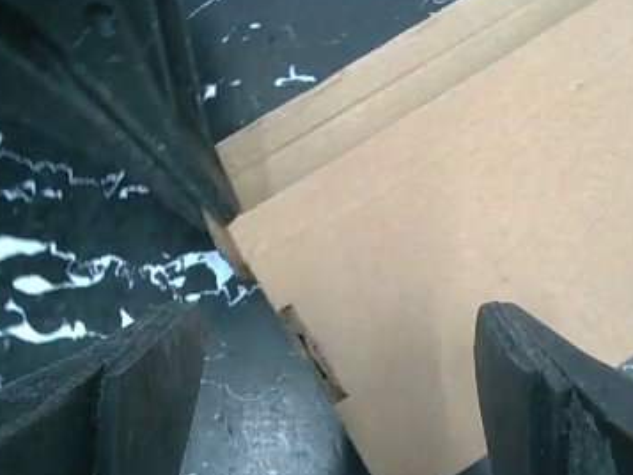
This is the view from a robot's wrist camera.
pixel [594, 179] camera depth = 7 inches
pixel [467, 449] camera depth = 7 inches
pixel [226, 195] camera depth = 9 inches
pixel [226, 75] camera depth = 11 inches
